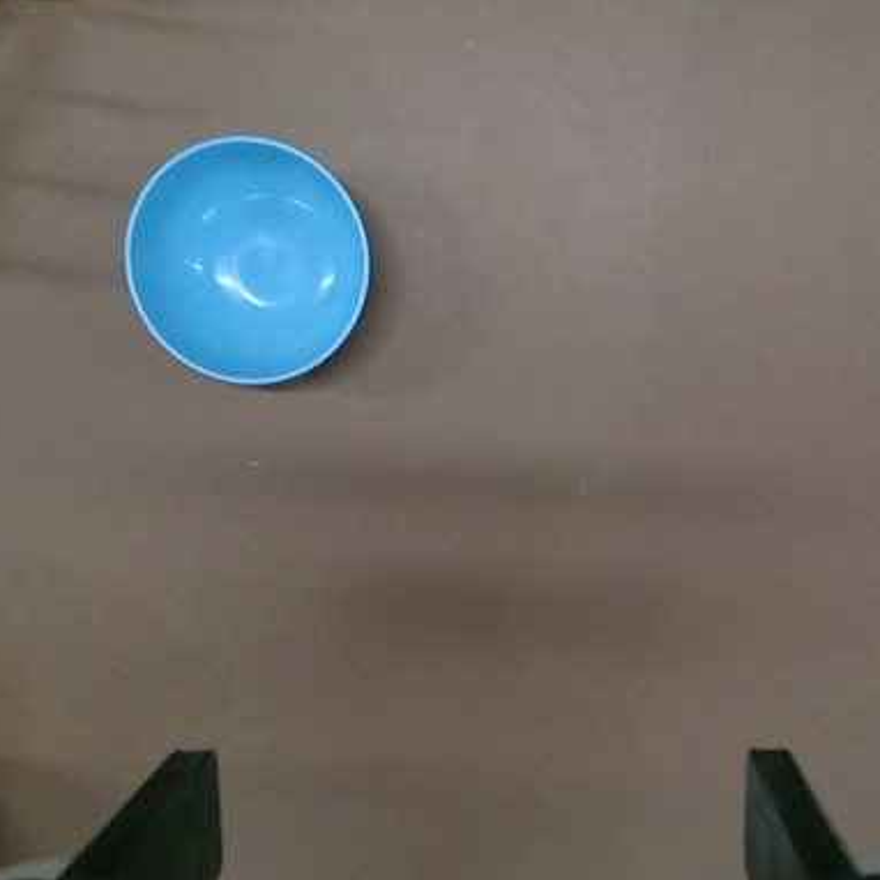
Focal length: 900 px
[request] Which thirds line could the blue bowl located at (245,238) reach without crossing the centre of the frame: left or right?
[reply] left
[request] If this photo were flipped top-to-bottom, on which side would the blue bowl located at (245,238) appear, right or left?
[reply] left
